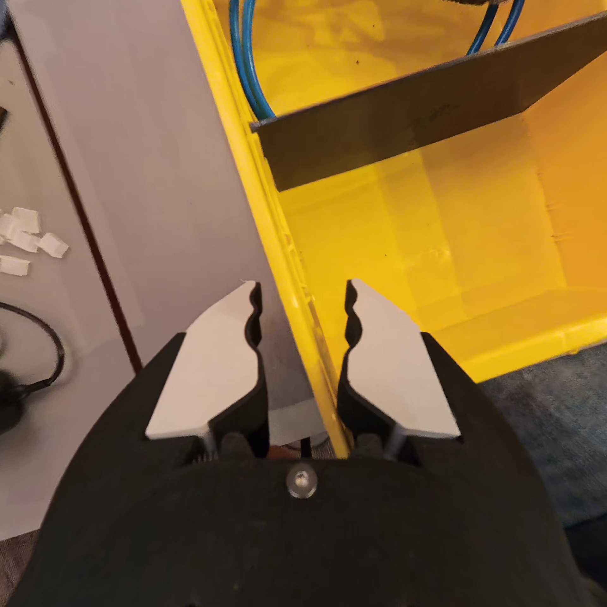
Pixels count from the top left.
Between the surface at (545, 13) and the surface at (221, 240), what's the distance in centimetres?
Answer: 24
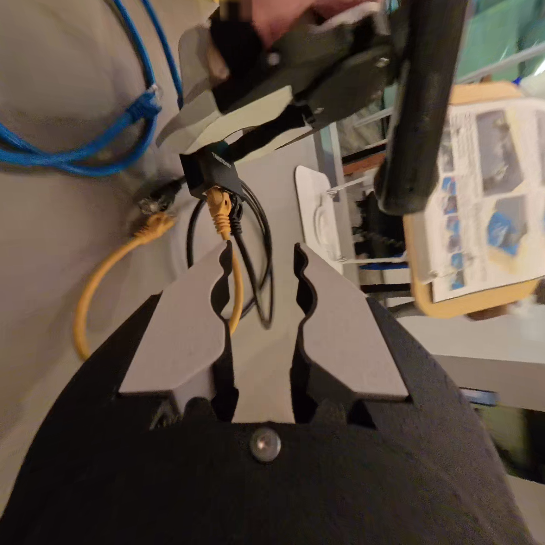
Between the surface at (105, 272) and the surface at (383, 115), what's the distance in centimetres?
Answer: 446
